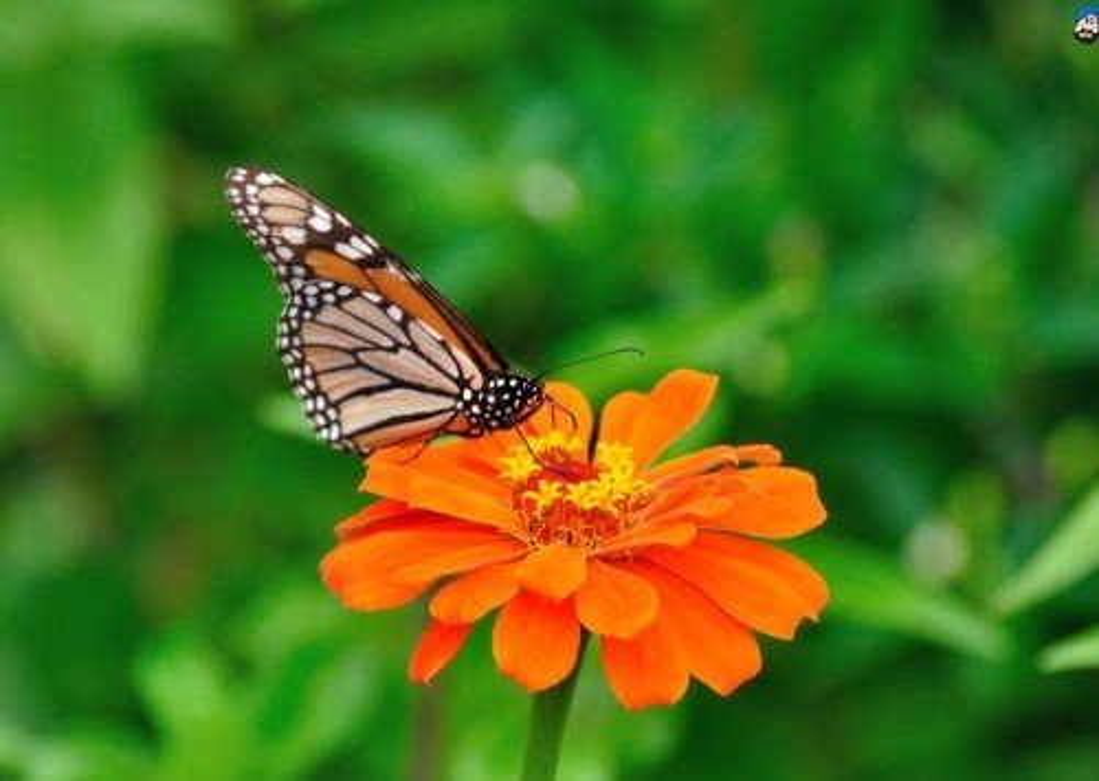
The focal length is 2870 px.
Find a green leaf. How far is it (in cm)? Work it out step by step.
Pixel: (902, 601)
Edges: (792, 546), (1009, 652)
Span in pixels = sqrt((1009 - 792)^2 + (652 - 546)^2) = 242 px
Real span ≈ 4.5 cm
Depth = focal length * real span / span in pixels = 2870 * 4.5 / 242 = 53.4 cm
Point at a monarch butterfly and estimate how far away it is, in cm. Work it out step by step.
Pixel: (370, 331)
Edges: (227, 174), (475, 434)
Span in pixels = sqrt((475 - 227)^2 + (434 - 174)^2) = 359 px
Real span ≈ 5.8 cm
Depth = focal length * real span / span in pixels = 2870 * 5.8 / 359 = 46.4 cm
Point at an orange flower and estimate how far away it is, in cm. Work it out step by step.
Pixel: (590, 544)
Edges: (339, 535), (818, 575)
Span in pixels = sqrt((818 - 339)^2 + (575 - 535)^2) = 481 px
Real span ≈ 6.5 cm
Depth = focal length * real span / span in pixels = 2870 * 6.5 / 481 = 38.8 cm
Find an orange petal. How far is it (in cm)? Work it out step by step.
Pixel: (739, 588)
Edges: (647, 548), (812, 617)
Span in pixels = sqrt((812 - 647)^2 + (617 - 548)^2) = 179 px
Real span ≈ 2.4 cm
Depth = focal length * real span / span in pixels = 2870 * 2.4 / 179 = 38.5 cm
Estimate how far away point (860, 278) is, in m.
0.675
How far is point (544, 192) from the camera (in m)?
0.678
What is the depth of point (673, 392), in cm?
42.7
